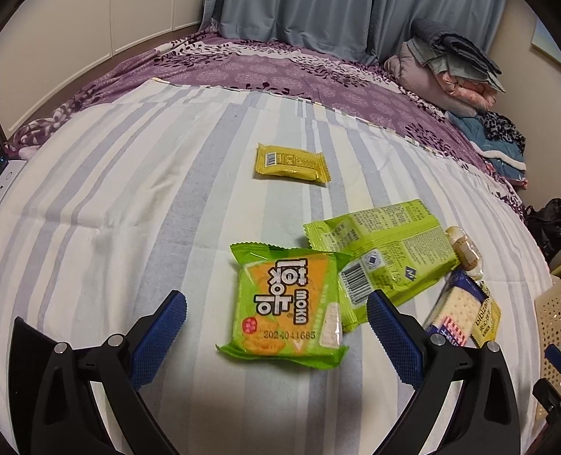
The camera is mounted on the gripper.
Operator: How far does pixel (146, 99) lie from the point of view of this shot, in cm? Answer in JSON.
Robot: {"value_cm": 36.6}
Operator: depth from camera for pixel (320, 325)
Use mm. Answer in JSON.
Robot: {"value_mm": 105}
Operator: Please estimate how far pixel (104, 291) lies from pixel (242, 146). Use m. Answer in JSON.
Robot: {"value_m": 0.200}
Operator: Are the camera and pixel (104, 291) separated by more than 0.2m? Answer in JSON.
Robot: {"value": false}
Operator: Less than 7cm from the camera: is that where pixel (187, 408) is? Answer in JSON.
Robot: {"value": false}
